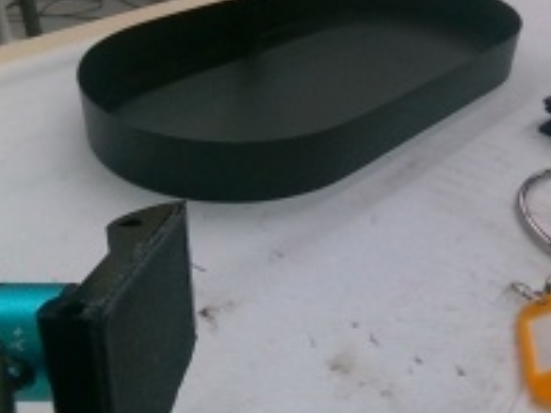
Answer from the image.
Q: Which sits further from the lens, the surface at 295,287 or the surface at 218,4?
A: surface at 218,4
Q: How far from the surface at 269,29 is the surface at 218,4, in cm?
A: 4.9
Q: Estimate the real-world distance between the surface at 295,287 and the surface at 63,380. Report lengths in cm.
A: 15.7
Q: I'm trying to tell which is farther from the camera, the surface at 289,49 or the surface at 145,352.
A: surface at 289,49
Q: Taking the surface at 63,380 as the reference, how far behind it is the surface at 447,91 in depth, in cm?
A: 25.1
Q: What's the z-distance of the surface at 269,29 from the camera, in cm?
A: 43.0
